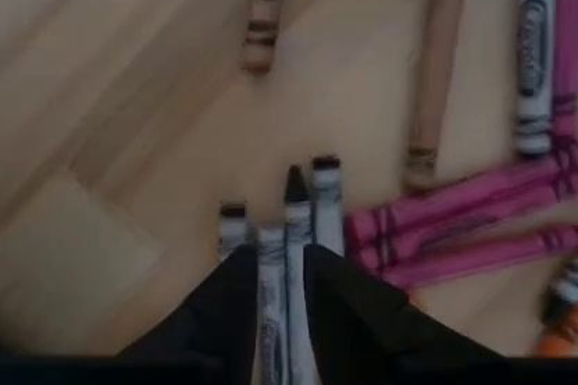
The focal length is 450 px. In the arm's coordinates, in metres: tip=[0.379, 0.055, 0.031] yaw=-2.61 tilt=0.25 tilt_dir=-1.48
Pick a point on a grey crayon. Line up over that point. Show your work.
Grey crayon: pixel (281, 300)
Spot straight below the gripper: (271, 240)
Gap right in the image ≈ 0.004 m
Gap up in the image ≈ -0.020 m
Image right, in the arm's axes = (cos(yaw), sin(yaw)) = (cos(-2.61), sin(-2.61)) = (-0.862, -0.507)
Image up, in the arm's axes = (-sin(yaw), cos(yaw)) = (0.507, -0.862)
Move = gap right · image right + gap up · image up = 0.004 · (-0.862, -0.507) + (-0.020) · (0.507, -0.862) = (-0.014, 0.015) m
New position = tip + move = (0.379, 0.055) + (-0.014, 0.015) = (0.365, 0.070) m
Length of the move = √((-0.014)² + 0.015²) = 0.021 m
Lined up before moving (within 0.02 m)? 0.021 ≥ 0.02, so no
